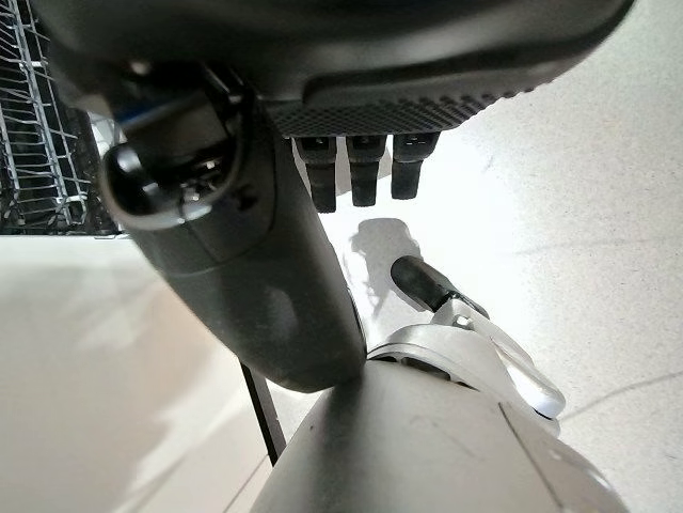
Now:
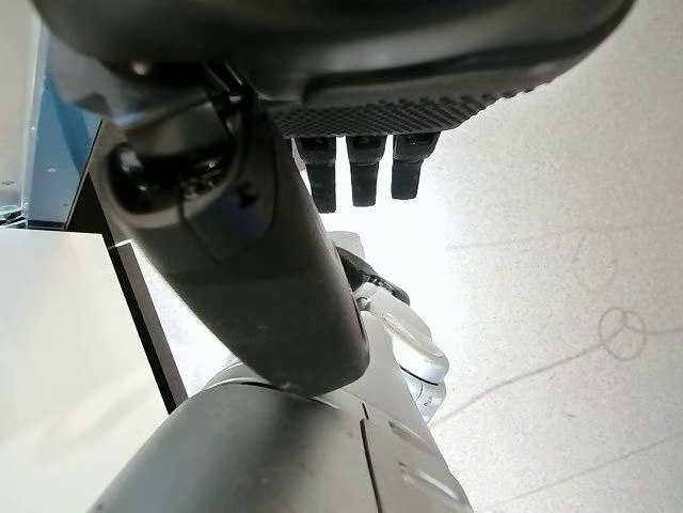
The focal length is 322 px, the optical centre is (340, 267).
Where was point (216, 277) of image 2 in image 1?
on the gripper
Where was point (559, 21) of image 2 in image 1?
on the gripper
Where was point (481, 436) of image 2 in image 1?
hidden
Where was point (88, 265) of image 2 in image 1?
hidden
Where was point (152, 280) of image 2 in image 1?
hidden
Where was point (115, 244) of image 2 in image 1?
hidden
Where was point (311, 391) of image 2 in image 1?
on the gripper
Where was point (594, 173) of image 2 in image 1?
out of view
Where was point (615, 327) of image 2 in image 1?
out of view
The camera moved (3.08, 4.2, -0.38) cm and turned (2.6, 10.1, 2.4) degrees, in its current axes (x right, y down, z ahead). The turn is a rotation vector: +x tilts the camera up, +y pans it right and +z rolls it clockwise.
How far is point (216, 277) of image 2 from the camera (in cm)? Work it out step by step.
In image 1: it moves with the camera, so can't triangulate
Depth by eye ~ 5.8 cm
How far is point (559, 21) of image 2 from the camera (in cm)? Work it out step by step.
In image 1: it moves with the camera, so can't triangulate
Depth by eye ~ 4.4 cm
